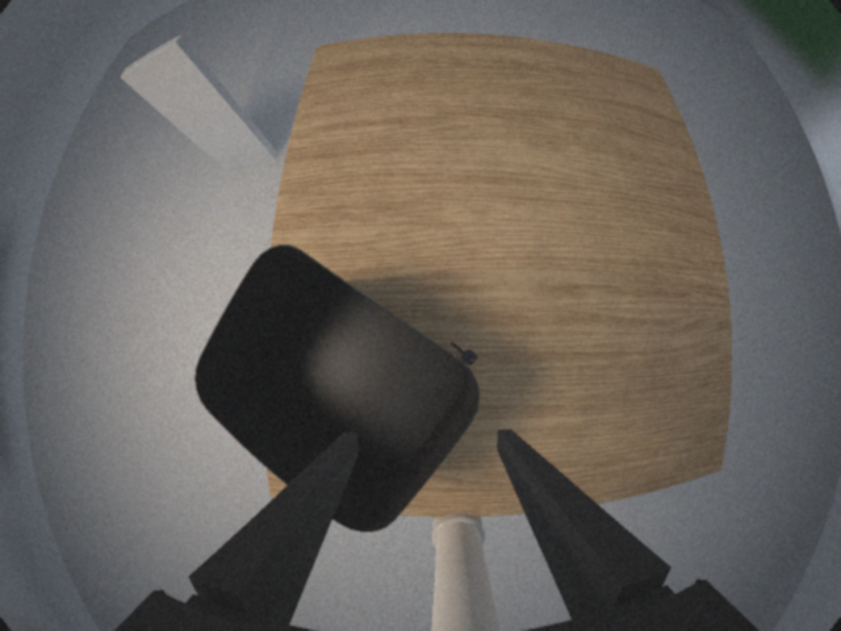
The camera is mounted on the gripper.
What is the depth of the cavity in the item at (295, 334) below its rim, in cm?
19.8
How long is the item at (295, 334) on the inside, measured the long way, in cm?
29.0
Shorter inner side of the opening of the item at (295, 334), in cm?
22.2
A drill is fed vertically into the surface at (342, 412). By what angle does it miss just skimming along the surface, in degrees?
90
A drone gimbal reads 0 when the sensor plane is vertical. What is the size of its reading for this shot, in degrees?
83
